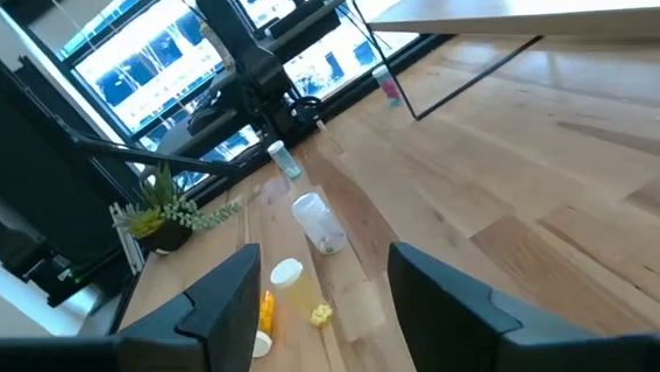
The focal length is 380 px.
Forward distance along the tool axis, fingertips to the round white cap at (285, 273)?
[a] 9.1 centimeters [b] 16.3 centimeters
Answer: [b]
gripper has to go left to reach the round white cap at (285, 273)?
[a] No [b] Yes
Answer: [b]
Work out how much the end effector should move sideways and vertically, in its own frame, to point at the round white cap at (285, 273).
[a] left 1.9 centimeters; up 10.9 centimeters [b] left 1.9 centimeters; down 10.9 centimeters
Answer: [b]
